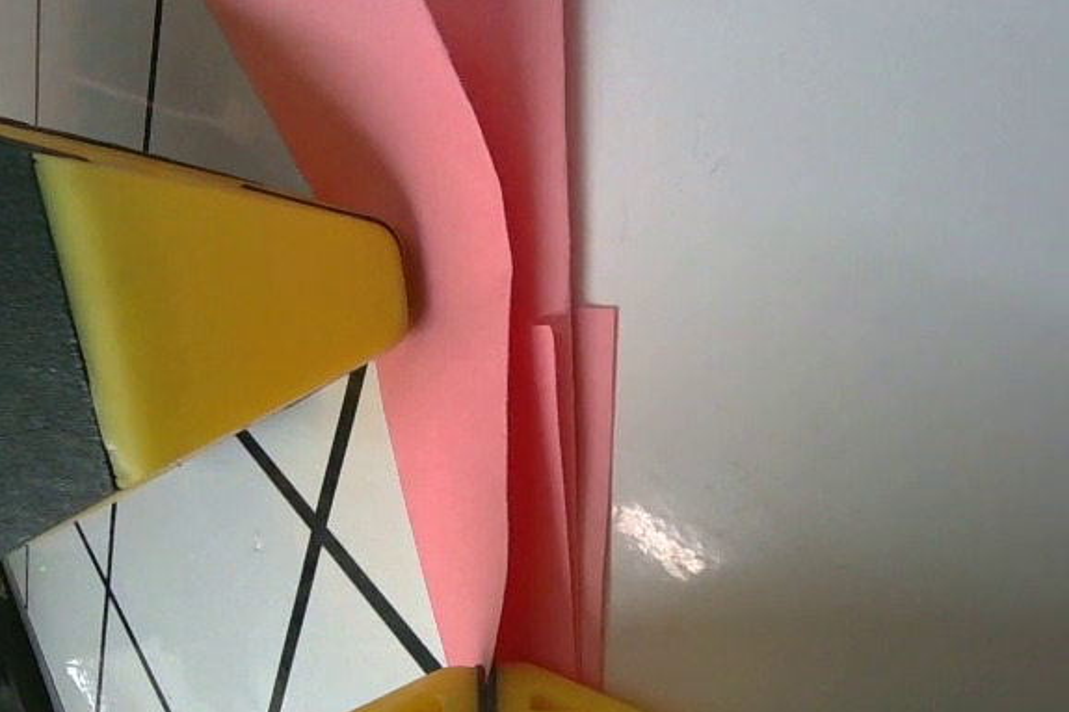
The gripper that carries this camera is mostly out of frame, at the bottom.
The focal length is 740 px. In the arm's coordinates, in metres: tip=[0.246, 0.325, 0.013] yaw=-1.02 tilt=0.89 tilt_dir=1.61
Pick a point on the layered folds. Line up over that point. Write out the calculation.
Layered folds: pixel (540, 450)
Where the gripper would land: (520, 695)
Error right in the image ≈ 0.008 m
Error up in the image ≈ 0.034 m
Image right, in the arm's axes = (cos(yaw), sin(yaw)) = (cos(-1.02), sin(-1.02)) = (0.523, -0.852)
Image up, in the arm's axes = (-sin(yaw), cos(yaw)) = (0.852, 0.523)
Move = error right × image right + error up × image up = 0.008 × (0.523, -0.852) + 0.034 × (0.852, 0.523) = (0.033, 0.011) m
Goal = tip + move = (0.246, 0.325) + (0.033, 0.011) = (0.279, 0.336) m
Length of the move = √(0.033² + 0.011²) = 0.035 m
Lined up to begin with (within 0.02 m)? 0.035 ≥ 0.02, so no
